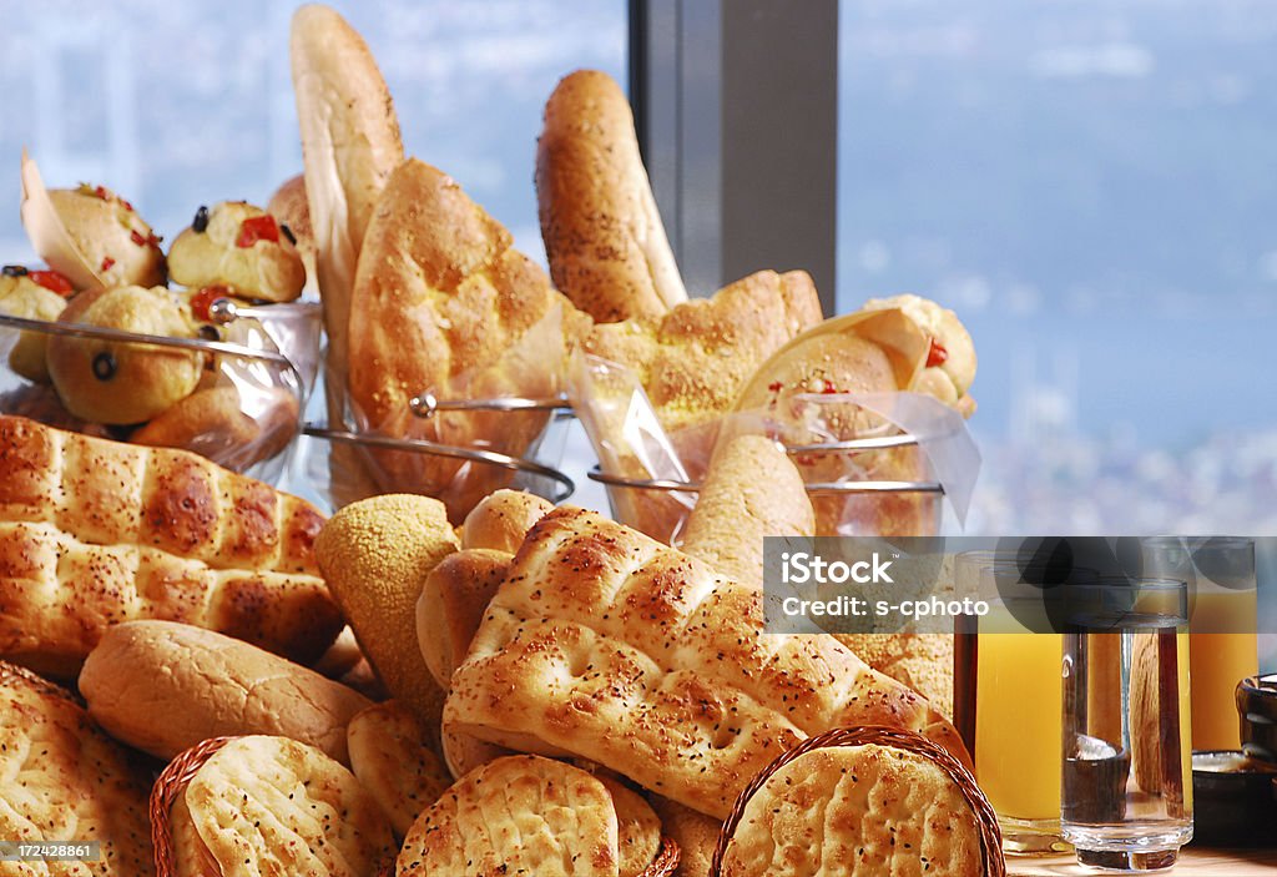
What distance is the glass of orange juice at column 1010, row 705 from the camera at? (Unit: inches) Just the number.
37.9
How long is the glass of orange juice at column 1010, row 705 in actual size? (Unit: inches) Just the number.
5.7
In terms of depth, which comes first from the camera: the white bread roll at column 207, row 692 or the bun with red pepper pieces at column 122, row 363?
white bread roll
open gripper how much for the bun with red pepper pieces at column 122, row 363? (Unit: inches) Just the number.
3.4
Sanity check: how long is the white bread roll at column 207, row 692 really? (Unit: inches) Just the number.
5.5
